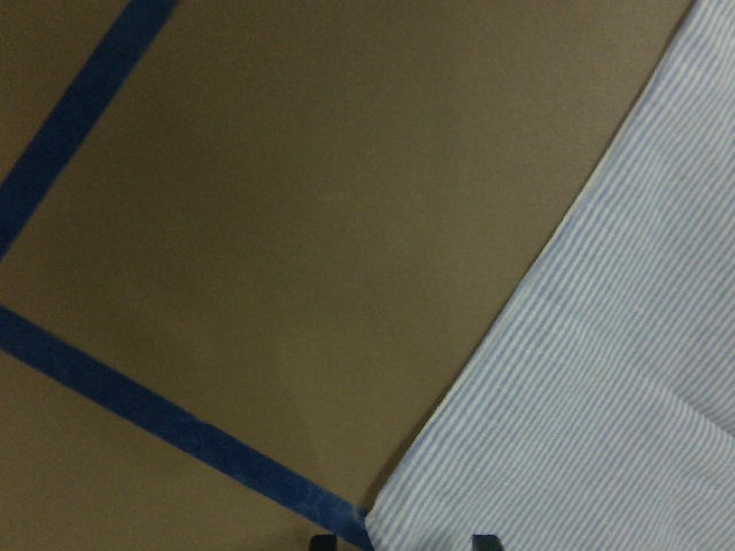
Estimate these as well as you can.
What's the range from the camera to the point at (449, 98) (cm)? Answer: 15.8cm.
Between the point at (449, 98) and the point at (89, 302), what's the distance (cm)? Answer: 11.7cm.
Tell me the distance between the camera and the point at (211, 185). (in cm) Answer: 14.7cm.
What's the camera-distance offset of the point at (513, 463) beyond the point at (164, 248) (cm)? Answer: 2.4cm.
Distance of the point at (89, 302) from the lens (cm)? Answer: 14.4cm.
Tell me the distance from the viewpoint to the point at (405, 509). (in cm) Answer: 16.2cm.
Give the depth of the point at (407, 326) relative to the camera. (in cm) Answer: 16.1cm.
